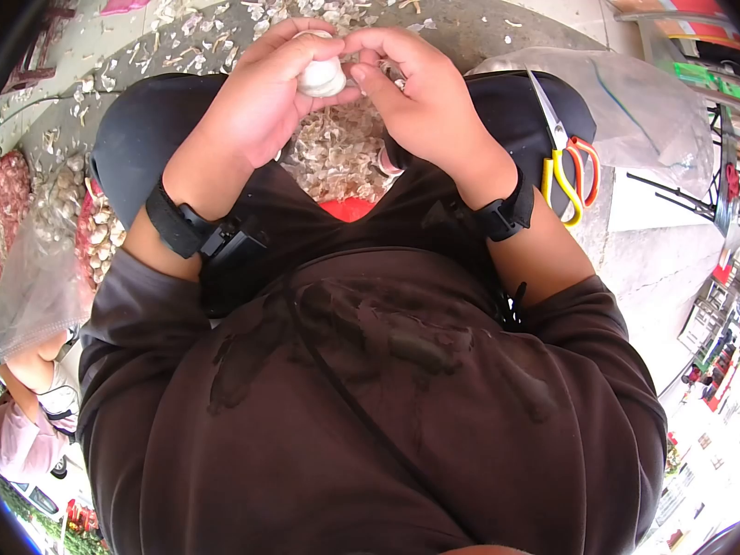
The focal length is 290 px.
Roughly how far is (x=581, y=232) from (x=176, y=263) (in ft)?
3.893

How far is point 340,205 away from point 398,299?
45.9 cm

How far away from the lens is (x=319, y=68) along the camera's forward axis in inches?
6.11

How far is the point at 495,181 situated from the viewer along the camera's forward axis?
0.196 m

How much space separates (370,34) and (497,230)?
18.4cm

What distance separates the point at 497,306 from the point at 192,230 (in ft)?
0.948

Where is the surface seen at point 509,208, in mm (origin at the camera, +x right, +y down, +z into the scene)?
(112, -56, 206)

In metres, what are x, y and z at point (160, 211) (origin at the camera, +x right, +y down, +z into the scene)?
(-0.148, -0.046, 0.157)

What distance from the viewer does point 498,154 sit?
18.9cm

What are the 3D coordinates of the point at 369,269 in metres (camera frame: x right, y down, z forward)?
(0.000, -0.007, 0.253)

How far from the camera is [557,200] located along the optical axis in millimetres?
254

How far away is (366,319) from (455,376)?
0.231 ft

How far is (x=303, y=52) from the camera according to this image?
0.130 meters

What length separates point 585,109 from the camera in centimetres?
21.1

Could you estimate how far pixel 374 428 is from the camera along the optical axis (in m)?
0.138

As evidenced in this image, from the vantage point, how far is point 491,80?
0.232 m

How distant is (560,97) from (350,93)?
8.53 inches

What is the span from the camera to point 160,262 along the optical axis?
0.560 ft
